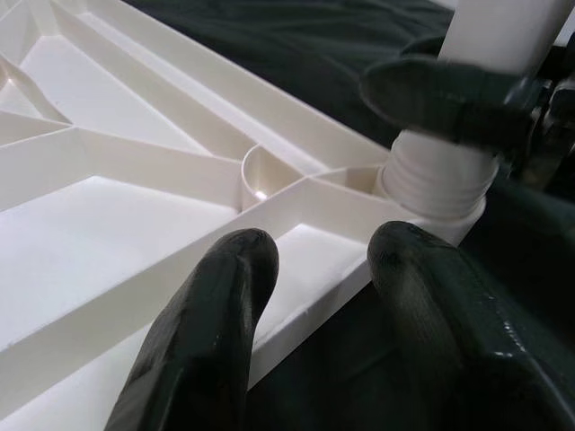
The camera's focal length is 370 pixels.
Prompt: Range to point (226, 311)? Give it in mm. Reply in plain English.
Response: Roughly 63mm.

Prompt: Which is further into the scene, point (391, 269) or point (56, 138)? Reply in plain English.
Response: My answer is point (56, 138).

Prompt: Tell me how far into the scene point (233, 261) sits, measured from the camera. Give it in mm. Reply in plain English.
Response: Maybe 75mm.

